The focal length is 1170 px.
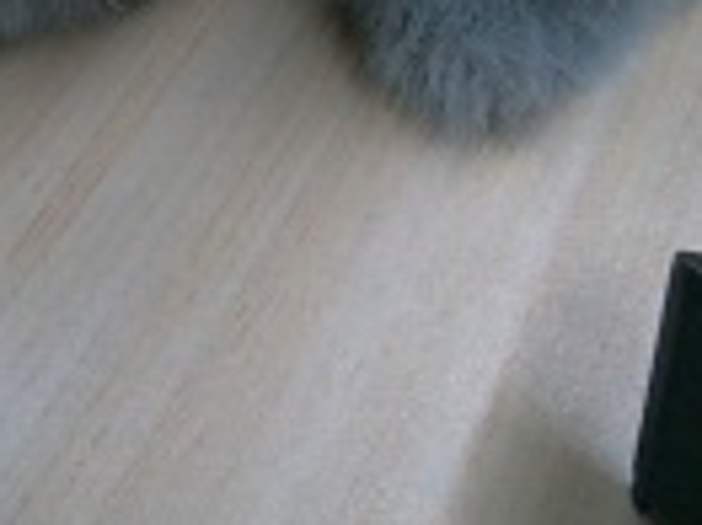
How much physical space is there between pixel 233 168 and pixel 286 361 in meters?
0.022

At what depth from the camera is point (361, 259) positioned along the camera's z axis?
11.9 centimetres

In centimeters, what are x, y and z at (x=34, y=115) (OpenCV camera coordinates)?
(-3.3, -1.6, 11.9)

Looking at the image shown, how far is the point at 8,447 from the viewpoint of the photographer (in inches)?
4.05

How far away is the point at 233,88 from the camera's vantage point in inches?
4.93

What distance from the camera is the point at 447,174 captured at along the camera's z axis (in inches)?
4.95

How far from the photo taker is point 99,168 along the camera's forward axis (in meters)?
0.118

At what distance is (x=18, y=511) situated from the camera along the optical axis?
3.96 inches

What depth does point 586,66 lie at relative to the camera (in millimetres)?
131

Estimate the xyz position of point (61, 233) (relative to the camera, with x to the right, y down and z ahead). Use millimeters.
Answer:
(-29, -3, 113)

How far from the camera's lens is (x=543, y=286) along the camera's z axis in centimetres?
12.2

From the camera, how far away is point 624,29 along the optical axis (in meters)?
0.132

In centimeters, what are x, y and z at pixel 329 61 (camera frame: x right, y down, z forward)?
(-0.3, -2.2, 12.9)
